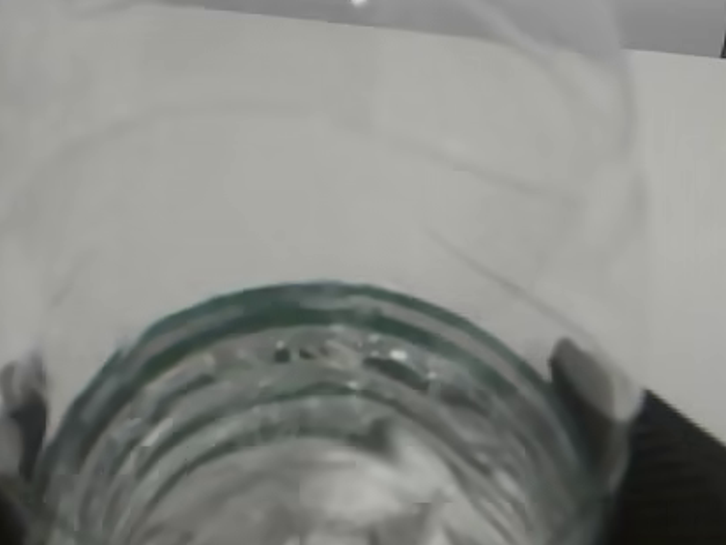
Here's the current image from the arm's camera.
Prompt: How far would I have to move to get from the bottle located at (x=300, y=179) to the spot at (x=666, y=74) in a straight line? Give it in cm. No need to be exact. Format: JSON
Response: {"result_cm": 14}

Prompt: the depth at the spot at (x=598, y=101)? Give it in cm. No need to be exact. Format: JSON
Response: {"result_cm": 30}

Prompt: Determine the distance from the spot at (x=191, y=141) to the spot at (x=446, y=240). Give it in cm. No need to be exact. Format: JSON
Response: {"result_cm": 10}

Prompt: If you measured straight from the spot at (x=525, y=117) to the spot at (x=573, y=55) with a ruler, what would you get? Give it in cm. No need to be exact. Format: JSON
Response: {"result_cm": 4}

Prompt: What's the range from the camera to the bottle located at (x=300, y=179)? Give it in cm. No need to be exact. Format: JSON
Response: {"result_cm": 28}

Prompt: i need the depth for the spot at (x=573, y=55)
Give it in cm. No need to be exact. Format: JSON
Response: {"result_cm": 33}

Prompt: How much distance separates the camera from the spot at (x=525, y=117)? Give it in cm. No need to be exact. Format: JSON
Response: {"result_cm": 30}

